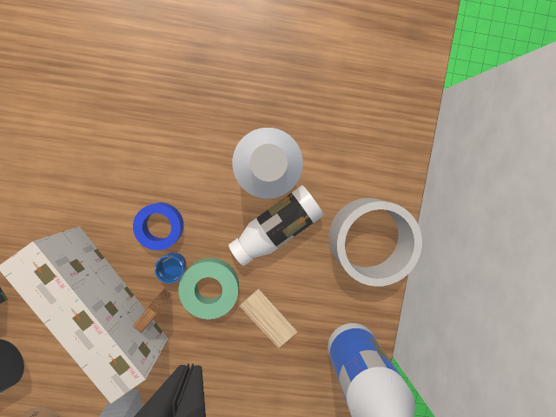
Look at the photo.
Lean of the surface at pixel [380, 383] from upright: 27°
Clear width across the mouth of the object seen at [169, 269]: 0.028 metres
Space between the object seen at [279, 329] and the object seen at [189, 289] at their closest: 0.008 metres
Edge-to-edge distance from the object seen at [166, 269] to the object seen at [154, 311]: 0.015 metres
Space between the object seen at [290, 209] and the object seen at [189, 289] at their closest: 0.017 metres
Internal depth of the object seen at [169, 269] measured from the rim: 0.021 metres
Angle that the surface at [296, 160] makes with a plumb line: 35°
